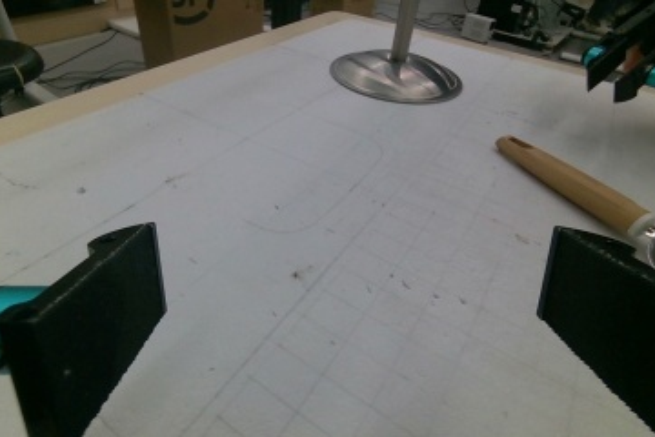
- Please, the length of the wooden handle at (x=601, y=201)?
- I'd put the wooden handle at (x=601, y=201) at 4.7 inches.
